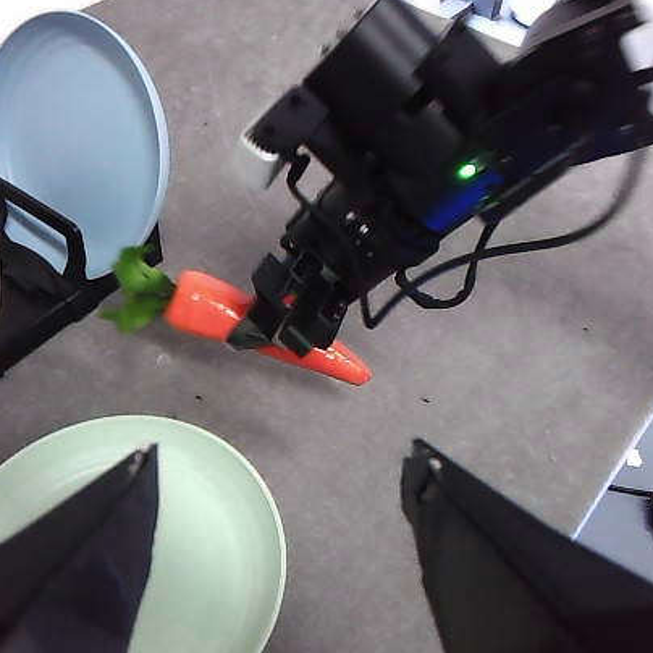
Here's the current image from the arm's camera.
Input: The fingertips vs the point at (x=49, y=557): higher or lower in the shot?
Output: higher
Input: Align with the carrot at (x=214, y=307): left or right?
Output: left
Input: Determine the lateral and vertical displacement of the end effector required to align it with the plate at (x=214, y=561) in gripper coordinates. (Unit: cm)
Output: 4.2cm left / 22.4cm down
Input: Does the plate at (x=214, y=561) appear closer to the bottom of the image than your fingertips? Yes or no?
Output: yes
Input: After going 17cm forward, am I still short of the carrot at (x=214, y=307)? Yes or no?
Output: yes
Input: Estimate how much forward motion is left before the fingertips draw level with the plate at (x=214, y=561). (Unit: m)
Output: 0.252m
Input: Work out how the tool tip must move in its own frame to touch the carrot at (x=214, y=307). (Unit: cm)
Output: 4.8cm left / 10.0cm down / 36.5cm forward
